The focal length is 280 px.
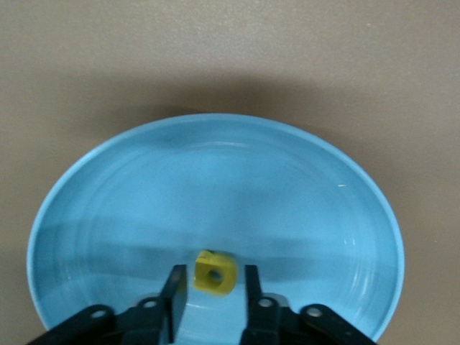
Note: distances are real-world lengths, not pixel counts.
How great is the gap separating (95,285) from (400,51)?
204 mm

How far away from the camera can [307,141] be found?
0.400 ft

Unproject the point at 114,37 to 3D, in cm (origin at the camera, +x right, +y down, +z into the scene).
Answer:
(-5.4, -6.3, 12.6)

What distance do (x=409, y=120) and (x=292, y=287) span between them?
115mm

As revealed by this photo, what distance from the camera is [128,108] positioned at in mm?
138

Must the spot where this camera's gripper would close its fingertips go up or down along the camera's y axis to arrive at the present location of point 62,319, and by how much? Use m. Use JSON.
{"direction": "down", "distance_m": 0.018}

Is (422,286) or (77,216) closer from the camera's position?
(77,216)

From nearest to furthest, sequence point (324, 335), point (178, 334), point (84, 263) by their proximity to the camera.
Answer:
point (324, 335) < point (84, 263) < point (178, 334)

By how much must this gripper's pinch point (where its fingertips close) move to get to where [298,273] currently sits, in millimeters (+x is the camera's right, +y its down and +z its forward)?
(50, -3, 2)

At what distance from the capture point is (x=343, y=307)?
170 millimetres

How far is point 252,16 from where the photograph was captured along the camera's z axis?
12.5 cm

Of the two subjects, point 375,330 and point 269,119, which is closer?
point 269,119

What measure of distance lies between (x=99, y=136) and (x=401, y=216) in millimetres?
175

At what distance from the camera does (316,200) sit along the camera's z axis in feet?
0.479

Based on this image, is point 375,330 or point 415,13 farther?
point 375,330

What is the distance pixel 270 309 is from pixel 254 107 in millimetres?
92

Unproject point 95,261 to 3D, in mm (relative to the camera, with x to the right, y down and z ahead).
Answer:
(-77, 49, 155)

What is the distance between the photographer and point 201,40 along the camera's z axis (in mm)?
127

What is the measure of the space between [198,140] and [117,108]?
0.046m

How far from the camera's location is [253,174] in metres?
0.142

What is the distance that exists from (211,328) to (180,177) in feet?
0.350

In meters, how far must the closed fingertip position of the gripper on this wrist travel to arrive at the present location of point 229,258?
0.017

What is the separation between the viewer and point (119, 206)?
0.146 meters

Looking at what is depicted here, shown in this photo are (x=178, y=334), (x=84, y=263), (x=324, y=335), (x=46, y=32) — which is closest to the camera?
(x=324, y=335)

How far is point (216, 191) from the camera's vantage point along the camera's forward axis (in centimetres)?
14.7

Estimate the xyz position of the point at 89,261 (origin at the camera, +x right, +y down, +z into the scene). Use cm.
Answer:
(-8.0, 4.8, 15.4)

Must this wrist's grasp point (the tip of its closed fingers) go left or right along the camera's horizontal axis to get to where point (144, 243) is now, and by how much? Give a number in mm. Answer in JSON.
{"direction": "left", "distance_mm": 39}
